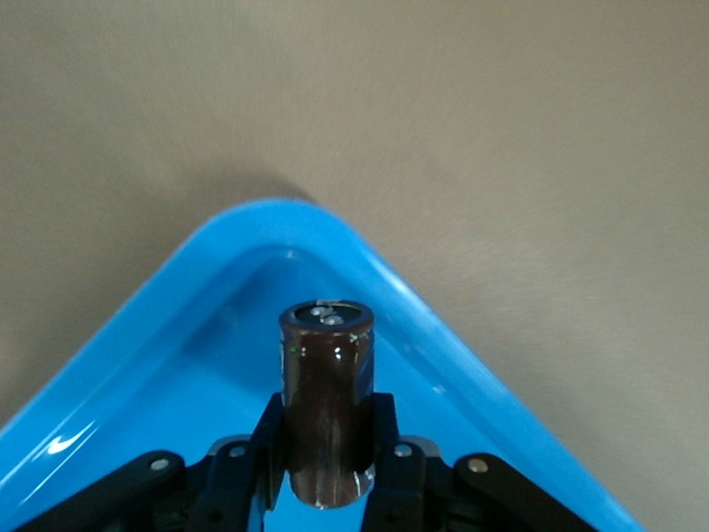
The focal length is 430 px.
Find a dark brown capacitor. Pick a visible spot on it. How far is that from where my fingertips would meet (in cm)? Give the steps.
Where the fingertips would meet: at (331, 433), depth ≈ 16.4 cm
Dark brown capacitor: at (328, 335), depth ≈ 11.6 cm
Ahead = object depth - fingertip depth = 11.6 - 16.4 = -4.8 cm
Right of the fingertips ≈ 0.2 cm
Down from the fingertips ≈ -4.5 cm
Total distance = √(ahead² + right² + down²) = √((-4.8)² + 0.2² + (-4.5)²) = 6.6 cm
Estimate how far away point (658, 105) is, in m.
0.168
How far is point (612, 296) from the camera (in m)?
0.187
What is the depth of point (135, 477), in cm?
10.7
